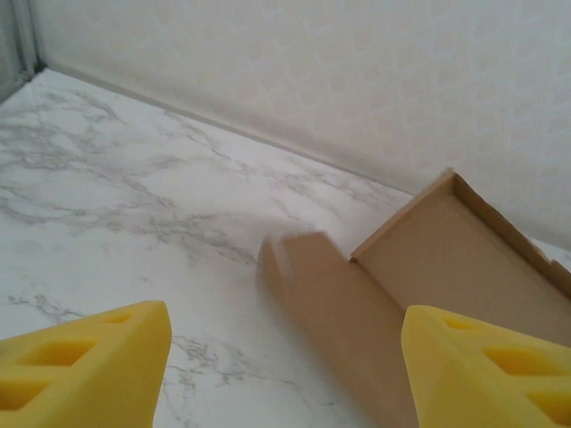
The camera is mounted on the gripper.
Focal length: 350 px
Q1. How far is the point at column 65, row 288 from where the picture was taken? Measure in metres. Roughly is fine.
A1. 0.32 metres

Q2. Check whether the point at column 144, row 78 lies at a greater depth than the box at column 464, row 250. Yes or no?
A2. yes

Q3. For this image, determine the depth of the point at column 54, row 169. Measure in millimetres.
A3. 396 millimetres

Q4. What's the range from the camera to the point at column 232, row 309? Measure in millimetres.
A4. 363 millimetres

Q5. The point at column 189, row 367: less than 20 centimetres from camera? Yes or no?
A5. no

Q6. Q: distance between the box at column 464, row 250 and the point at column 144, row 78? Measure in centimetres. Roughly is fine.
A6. 50 centimetres

